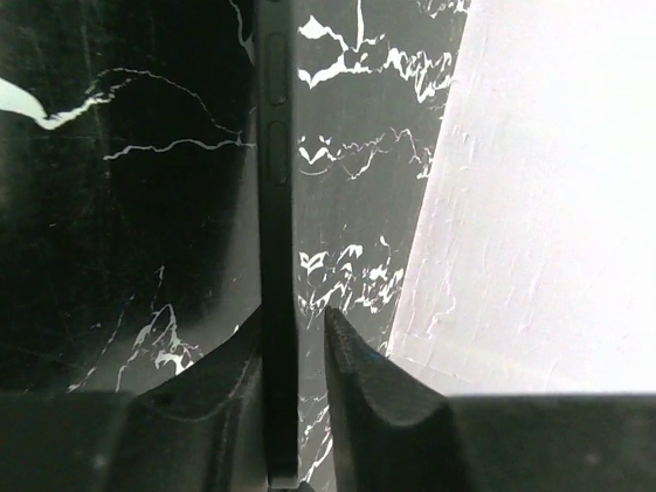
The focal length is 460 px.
Estimate how far from the lens the spot at (246, 226) is. Answer in inches. Tell me briefly.
Roughly 6.2 in.
How far away from the viewer does the spot at (284, 213) sit? Answer in inches. Tell me briefly.
Roughly 4.0 in.
how far away is the spot at (278, 321) from the camera in this shot
Answer in inches. Tell me briefly.
Roughly 4.2 in.
Which is further off, the spot at (192, 491) or the spot at (547, 324)? Tell me briefly.
The spot at (547, 324), it's more distant.
